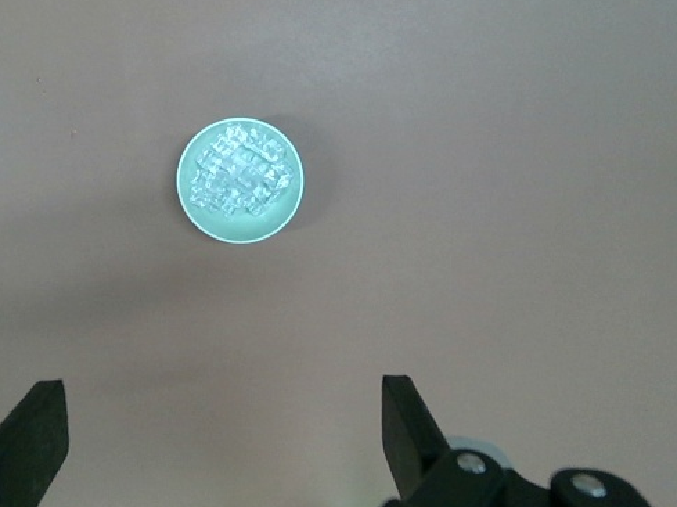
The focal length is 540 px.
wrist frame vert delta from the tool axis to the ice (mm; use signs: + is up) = 27
